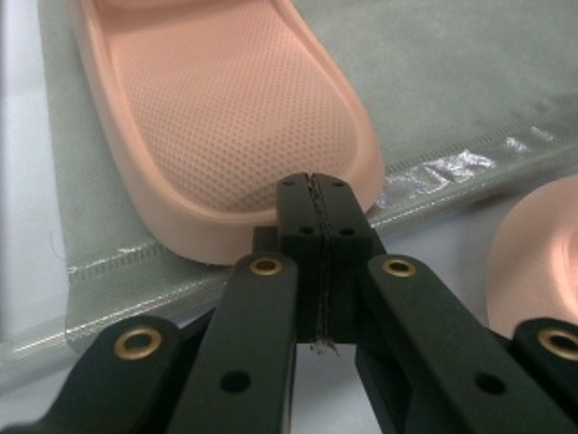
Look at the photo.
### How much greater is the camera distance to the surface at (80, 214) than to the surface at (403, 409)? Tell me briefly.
About 7.8 centimetres.

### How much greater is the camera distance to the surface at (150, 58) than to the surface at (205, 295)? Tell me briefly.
About 2.1 centimetres.

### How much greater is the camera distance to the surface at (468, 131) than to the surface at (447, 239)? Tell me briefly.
About 2.5 centimetres.

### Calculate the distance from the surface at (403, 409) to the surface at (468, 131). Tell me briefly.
Straight line: 13.4 centimetres.

